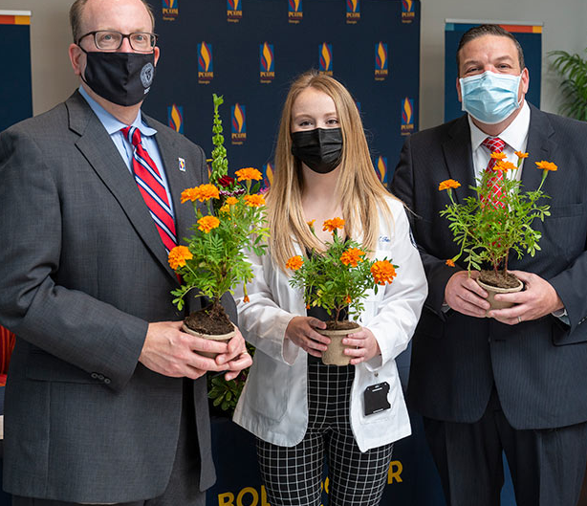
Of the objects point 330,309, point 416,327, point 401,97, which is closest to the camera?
point 330,309

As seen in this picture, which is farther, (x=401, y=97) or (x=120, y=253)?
(x=401, y=97)

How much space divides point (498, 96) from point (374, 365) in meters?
0.93

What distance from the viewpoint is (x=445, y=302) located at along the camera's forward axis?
2260 mm

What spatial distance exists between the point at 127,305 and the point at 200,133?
389cm

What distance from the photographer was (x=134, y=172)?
1.81 metres

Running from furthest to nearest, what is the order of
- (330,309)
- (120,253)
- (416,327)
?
(416,327), (330,309), (120,253)

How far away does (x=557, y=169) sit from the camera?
2259 millimetres

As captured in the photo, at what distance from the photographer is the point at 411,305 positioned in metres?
2.19

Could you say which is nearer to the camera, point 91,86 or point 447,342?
point 91,86

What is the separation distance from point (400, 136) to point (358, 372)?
4.11 m

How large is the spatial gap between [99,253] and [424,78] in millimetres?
5109

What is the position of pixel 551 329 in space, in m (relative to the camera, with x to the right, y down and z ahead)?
(0.81, 0.24, 2.24)

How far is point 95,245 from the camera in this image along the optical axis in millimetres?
1671

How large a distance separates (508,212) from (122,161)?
1053mm

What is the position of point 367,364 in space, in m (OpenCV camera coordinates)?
(0.22, 0.33, 2.10)

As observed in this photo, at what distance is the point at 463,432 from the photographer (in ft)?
7.66

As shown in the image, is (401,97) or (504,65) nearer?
(504,65)

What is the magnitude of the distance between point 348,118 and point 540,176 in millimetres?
636

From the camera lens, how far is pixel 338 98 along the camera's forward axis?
2.19 m

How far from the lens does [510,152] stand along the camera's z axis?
2327 mm

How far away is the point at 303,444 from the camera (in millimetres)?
2104

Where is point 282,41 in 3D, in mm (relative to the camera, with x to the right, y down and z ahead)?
(-85, -1649, 5601)
